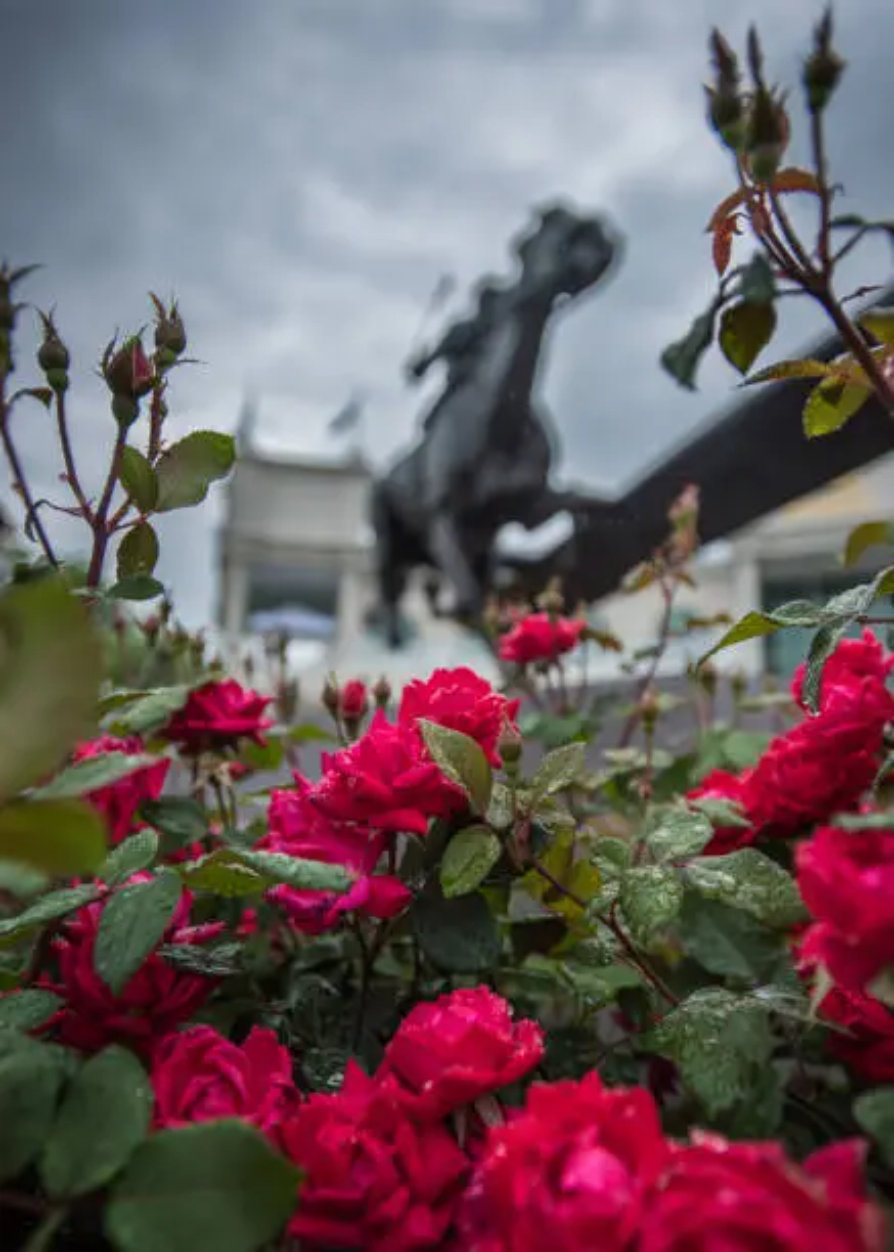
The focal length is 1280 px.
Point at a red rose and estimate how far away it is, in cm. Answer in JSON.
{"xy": [371, 1173], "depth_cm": 43.0}
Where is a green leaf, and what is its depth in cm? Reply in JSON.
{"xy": [97, 1124], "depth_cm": 41.4}
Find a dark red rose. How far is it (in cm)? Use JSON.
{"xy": [762, 1201], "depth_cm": 34.0}
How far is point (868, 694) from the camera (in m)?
0.588
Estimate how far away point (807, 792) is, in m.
0.610
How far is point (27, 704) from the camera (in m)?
0.381
